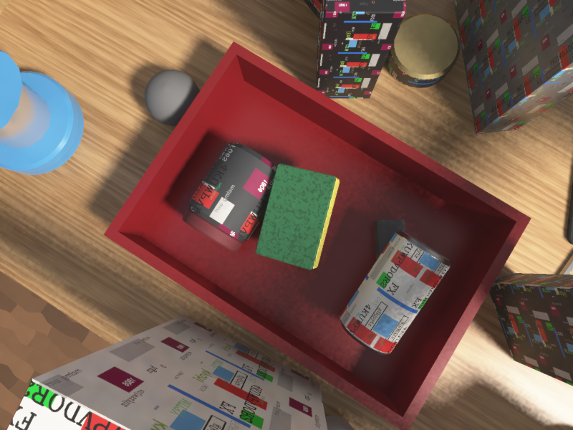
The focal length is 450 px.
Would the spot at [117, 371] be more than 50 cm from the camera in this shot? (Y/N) N.
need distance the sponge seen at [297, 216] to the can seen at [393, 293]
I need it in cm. 12.6 cm.
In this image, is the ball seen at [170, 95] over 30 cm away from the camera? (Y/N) Y.
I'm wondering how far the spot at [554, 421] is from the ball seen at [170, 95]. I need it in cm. 58.5 cm.
